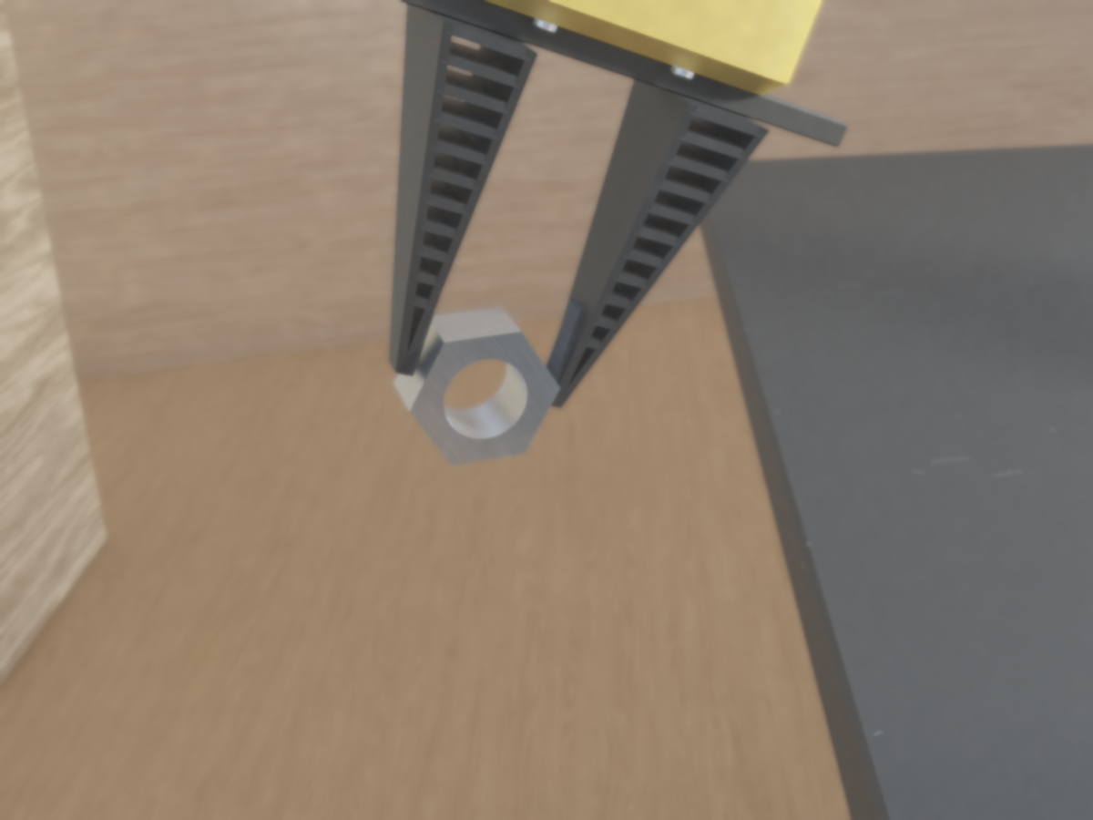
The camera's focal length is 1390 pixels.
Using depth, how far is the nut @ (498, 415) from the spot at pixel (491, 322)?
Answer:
25mm
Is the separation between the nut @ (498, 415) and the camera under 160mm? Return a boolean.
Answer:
false
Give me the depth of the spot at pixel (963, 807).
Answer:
306mm
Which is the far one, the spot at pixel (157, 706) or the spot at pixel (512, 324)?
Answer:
the spot at pixel (157, 706)
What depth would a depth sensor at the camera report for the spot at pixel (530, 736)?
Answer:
1463mm
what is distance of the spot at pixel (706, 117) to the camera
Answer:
307mm
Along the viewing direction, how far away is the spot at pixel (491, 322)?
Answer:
328mm
